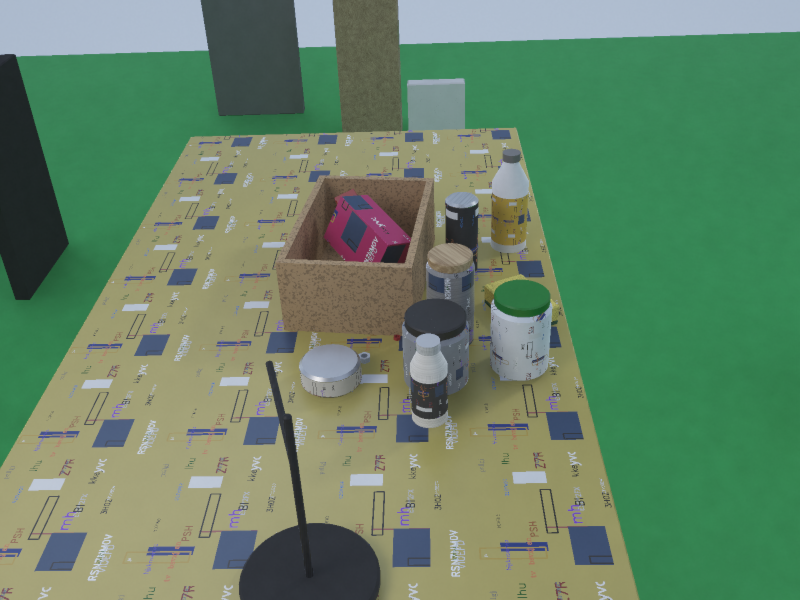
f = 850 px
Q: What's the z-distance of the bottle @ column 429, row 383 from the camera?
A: Approximately 3.5ft
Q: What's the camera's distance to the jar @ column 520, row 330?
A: Approximately 3.7ft
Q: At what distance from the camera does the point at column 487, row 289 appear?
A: Approximately 4.3ft
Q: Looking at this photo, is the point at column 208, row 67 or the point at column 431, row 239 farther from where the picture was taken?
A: The point at column 208, row 67
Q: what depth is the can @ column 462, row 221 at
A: Approximately 4.4ft
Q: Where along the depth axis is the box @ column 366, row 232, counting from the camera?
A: Approximately 4.3ft
